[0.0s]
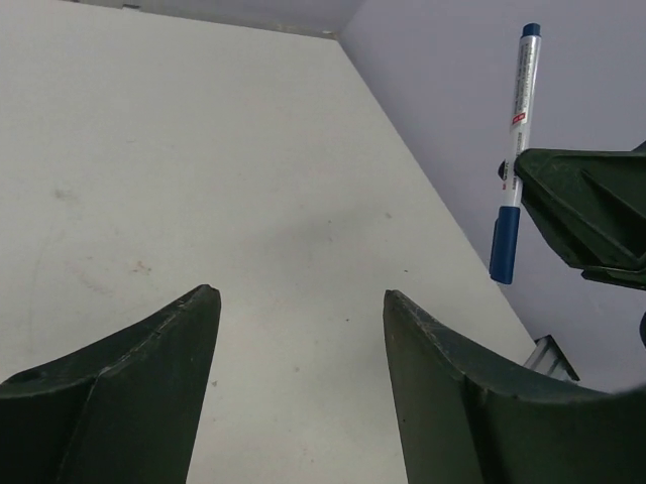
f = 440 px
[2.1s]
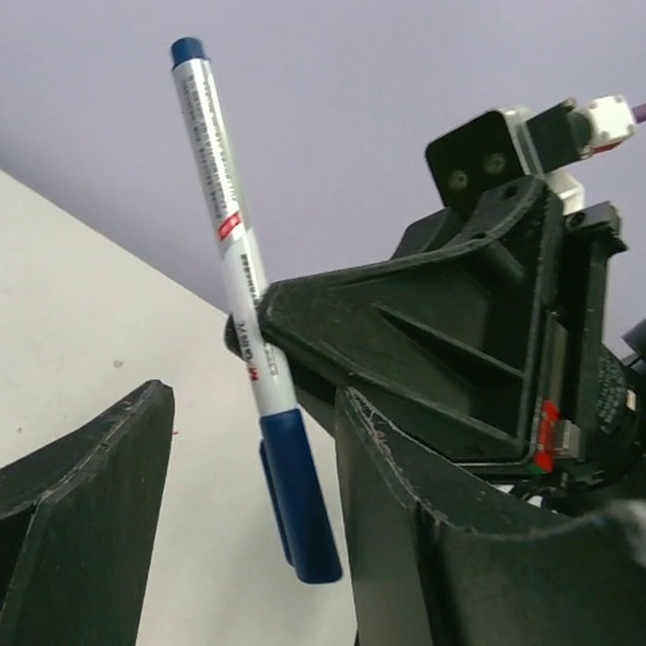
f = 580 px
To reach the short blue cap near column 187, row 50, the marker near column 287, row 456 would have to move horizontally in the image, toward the left.
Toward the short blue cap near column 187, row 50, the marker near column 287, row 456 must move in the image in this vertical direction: up.
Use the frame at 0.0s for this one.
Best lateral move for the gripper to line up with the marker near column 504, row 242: right.
